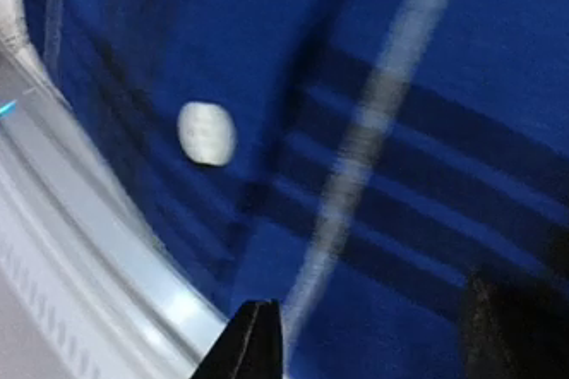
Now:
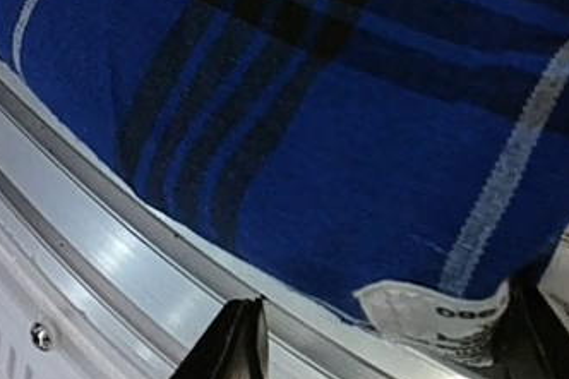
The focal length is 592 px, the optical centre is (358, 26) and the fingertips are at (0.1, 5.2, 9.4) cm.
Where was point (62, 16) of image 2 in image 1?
[335, 344]
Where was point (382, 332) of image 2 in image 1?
out of view
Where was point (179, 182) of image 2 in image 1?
out of view
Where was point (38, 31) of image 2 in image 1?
[308, 349]
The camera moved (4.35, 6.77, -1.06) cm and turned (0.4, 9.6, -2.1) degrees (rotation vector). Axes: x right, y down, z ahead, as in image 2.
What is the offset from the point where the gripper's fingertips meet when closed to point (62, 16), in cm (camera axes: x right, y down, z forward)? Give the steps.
Same point in image 1: (335, 344)
Lens distortion: too large to triangulate
Depth ≈ 11.4 cm
Right of the camera ≈ -6.2 cm
Down from the camera ≈ -0.2 cm
Offset = (right, down, depth) - fingertips = (-6.2, -0.2, 11.4) - (0.1, 5.2, 9.4) = (-6.3, -5.4, 2.0) cm
If I closed now, would that point be between the fingertips? no
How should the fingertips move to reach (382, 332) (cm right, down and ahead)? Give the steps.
Same point in image 1: out of view, so can't triangulate
Depth ≈ 7.9 cm
Right of the camera ≈ 0.4 cm
Down from the camera ≈ 4.5 cm
Offset = (right, down, depth) - fingertips = (0.4, 4.5, 7.9) - (0.1, 5.2, 9.4) = (0.3, -0.7, -1.5) cm
If I closed now, would that point be between the fingertips? maybe
